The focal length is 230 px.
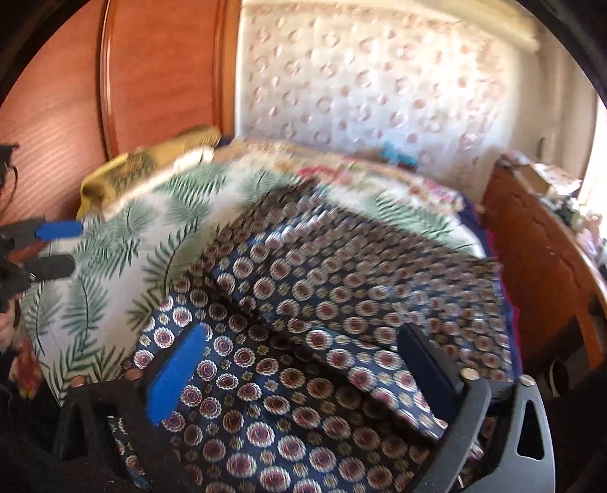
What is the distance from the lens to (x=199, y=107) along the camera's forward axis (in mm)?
987

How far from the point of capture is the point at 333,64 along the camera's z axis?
1.44 metres

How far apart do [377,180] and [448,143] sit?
1.07 m

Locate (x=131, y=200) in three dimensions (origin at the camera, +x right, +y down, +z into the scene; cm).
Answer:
(-30.6, -12.0, 34.9)

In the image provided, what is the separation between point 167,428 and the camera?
118 mm

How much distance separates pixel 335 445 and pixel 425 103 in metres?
2.13

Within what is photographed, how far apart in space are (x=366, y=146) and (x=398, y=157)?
303 mm

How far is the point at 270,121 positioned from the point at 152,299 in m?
2.26

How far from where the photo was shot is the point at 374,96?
1518mm

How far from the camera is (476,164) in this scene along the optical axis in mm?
1477

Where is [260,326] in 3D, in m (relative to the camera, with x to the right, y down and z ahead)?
(-0.032, 0.050, 0.192)

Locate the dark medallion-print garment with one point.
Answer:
(341,288)

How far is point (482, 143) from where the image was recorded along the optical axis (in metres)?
1.35

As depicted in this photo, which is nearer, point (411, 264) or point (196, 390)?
point (196, 390)

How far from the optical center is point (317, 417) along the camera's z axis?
14.1 cm

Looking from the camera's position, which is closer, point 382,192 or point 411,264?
point 411,264

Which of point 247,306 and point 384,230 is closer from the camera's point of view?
point 247,306

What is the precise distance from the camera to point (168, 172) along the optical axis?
1.360 feet
